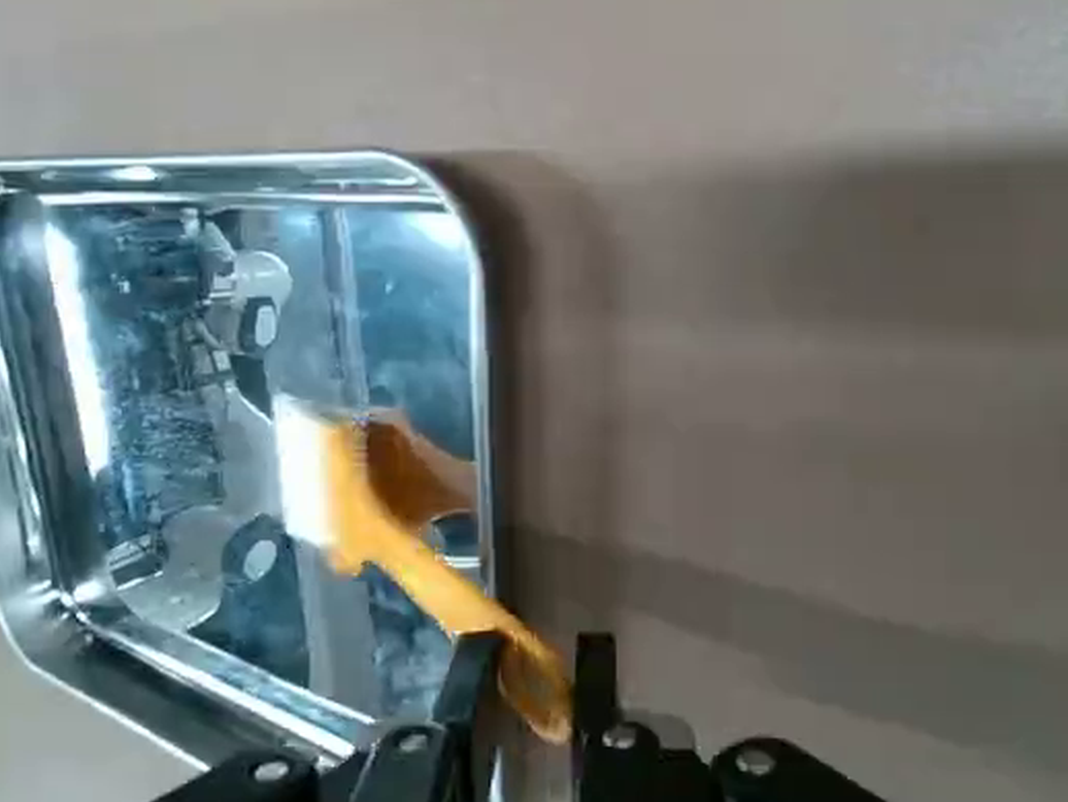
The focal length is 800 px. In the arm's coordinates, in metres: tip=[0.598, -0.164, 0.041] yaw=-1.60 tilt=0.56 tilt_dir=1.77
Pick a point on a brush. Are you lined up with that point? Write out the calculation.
Brush: pixel (361, 487)
Spot straight below the gripper: (542, 666)
Gap right in the picture ≈ -0.069 m
Gap up in the picture ≈ 0.017 m
Picture right, in the arm's axes = (cos(yaw), sin(yaw)) = (cos(-1.60), sin(-1.60)) = (-0.029, -1.000)
Picture up, in the arm's axes = (-sin(yaw), cos(yaw)) = (1.000, -0.029)
Move = gap right × picture right + gap up × picture up = -0.069 × (-0.029, -1.000) + 0.017 × (1.000, -0.029) = (0.019, 0.069) m
Target = tip + move = (0.598, -0.164) + (0.019, 0.069) = (0.617, -0.095) m
Length of the move = √(0.019² + 0.069²) = 0.072 m
Lined up (within 0.02 m)? 0.072 ≥ 0.02, so no
